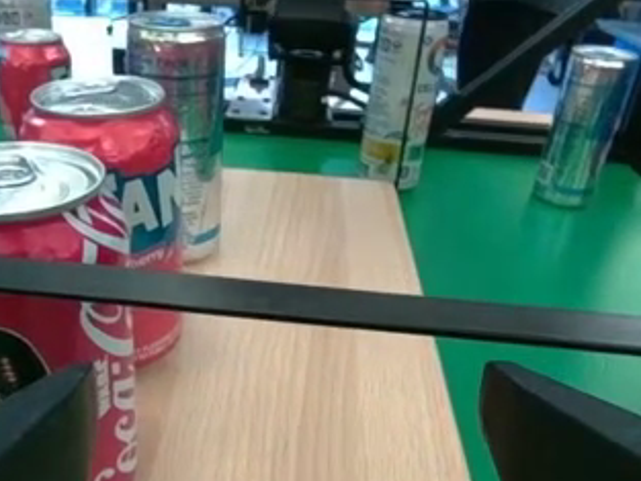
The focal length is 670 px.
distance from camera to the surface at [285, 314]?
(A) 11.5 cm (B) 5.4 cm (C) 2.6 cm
A
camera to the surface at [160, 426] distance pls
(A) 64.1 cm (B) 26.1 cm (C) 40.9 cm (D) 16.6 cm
B
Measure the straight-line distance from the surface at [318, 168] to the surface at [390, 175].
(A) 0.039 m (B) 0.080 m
B
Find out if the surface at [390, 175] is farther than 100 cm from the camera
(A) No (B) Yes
A
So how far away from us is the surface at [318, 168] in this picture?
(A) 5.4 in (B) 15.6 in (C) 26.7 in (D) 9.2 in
C
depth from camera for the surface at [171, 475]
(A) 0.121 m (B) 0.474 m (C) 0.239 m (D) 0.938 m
C
